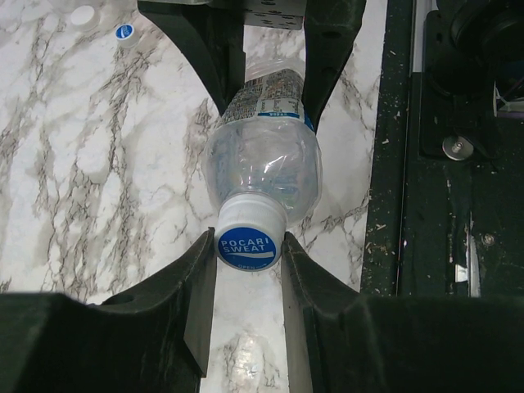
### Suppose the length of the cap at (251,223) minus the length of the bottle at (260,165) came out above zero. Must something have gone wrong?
Yes.

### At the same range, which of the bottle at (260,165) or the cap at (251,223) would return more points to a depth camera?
The bottle.

